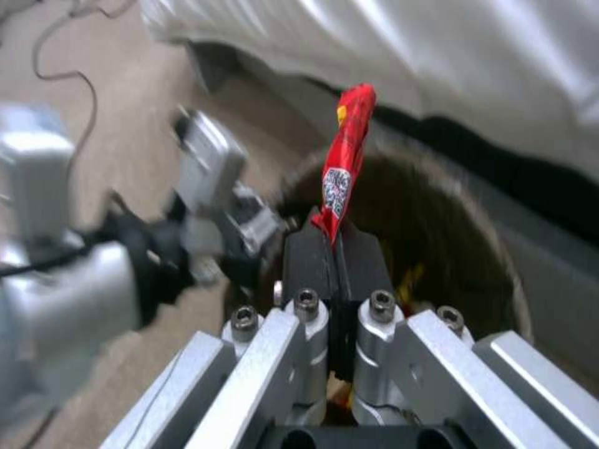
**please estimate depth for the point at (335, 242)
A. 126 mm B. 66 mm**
A.

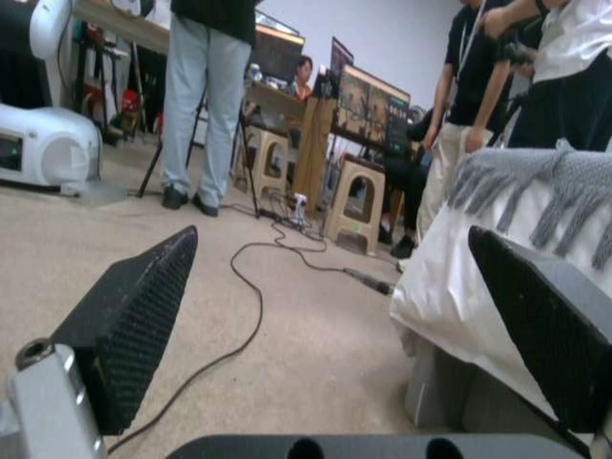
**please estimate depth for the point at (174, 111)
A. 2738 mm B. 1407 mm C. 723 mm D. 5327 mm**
B.

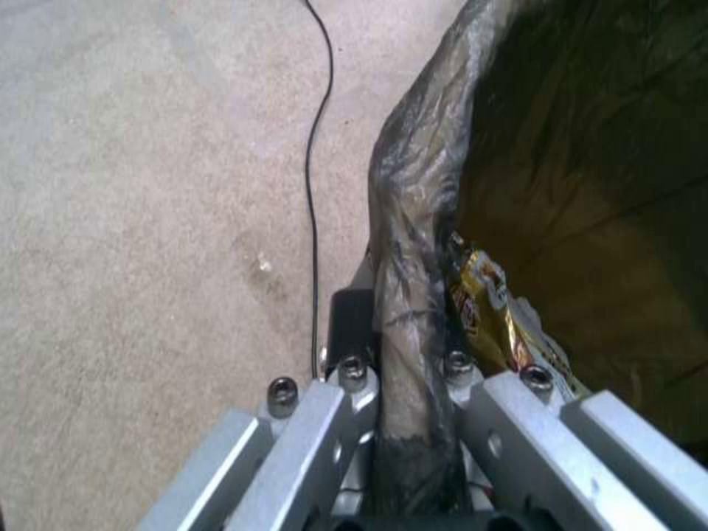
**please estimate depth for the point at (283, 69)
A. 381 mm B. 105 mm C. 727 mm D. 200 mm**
C.

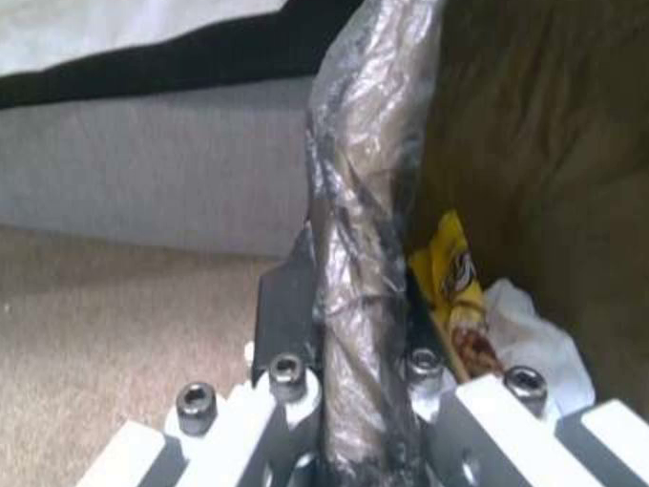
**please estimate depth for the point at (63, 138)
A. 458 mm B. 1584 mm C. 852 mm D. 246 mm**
A.

